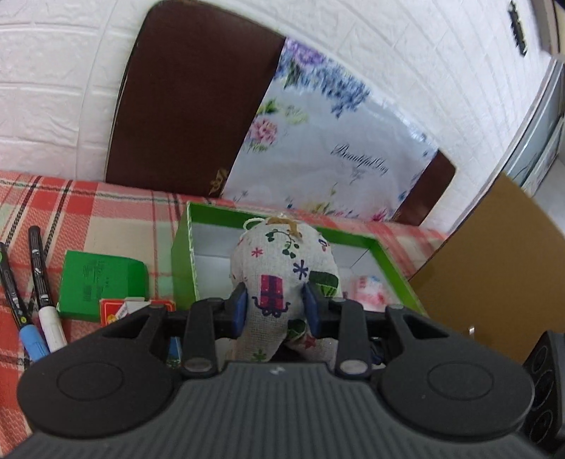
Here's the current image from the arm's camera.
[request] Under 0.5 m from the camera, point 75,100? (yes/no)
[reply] yes
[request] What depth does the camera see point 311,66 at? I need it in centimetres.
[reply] 29.4 cm
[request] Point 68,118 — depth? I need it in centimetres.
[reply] 22.4 cm
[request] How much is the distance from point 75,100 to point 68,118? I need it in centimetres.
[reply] 2.5 cm
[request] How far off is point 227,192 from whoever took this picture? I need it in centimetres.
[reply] 38.6 cm
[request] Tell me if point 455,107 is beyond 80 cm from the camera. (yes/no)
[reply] no
